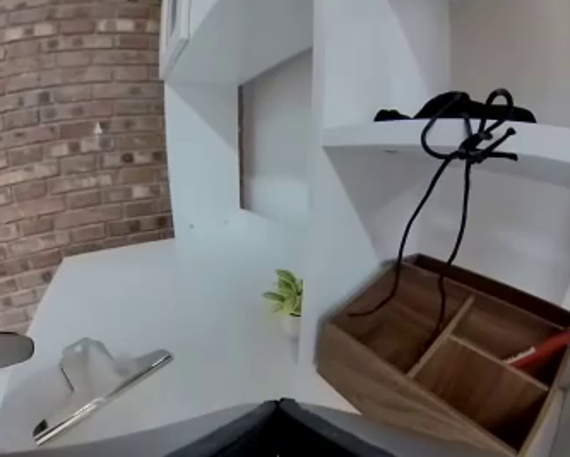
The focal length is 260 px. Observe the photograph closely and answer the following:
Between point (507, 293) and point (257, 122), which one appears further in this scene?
point (257, 122)

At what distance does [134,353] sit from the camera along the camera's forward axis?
0.28m

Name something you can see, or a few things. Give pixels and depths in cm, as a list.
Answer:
- brown wooden organiser box (456, 353): 16.9 cm

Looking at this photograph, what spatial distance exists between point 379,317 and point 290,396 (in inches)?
5.25

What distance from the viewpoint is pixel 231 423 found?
0.07 metres

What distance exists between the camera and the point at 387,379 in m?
0.17

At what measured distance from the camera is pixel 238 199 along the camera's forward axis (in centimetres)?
91.6

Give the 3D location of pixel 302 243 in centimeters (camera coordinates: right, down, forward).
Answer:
(4.1, 3.6, 61.8)

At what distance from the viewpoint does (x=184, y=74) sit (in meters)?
0.67

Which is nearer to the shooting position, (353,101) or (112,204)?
(353,101)

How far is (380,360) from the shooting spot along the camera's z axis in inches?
6.99

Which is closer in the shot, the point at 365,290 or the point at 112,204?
the point at 365,290

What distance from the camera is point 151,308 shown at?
1.291 ft

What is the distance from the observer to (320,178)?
217 millimetres

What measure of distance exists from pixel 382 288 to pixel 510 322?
0.13 m

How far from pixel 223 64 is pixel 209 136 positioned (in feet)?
0.79

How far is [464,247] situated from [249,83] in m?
0.85

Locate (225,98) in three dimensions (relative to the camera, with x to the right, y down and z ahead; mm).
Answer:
(-192, -429, 813)
